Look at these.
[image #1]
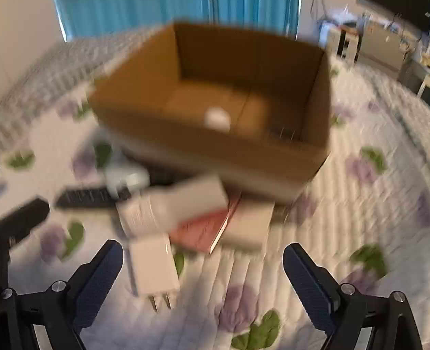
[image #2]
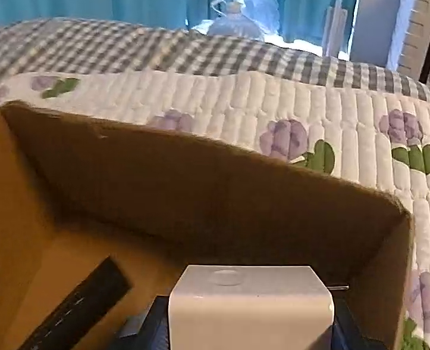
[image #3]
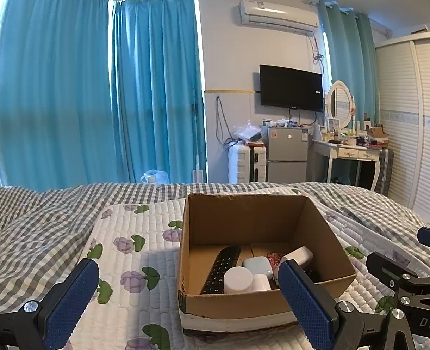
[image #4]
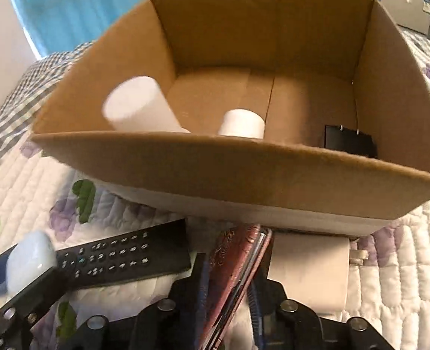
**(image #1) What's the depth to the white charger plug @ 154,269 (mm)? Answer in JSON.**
{"estimate_mm": 166}

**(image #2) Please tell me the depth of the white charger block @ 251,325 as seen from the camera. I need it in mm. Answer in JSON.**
{"estimate_mm": 101}

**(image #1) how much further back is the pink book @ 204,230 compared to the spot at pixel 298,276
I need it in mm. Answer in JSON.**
{"estimate_mm": 96}

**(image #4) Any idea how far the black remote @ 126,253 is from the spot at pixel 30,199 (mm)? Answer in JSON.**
{"estimate_mm": 143}

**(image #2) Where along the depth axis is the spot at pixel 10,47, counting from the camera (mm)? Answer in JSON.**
{"estimate_mm": 459}

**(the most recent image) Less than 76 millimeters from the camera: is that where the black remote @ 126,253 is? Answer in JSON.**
{"estimate": false}

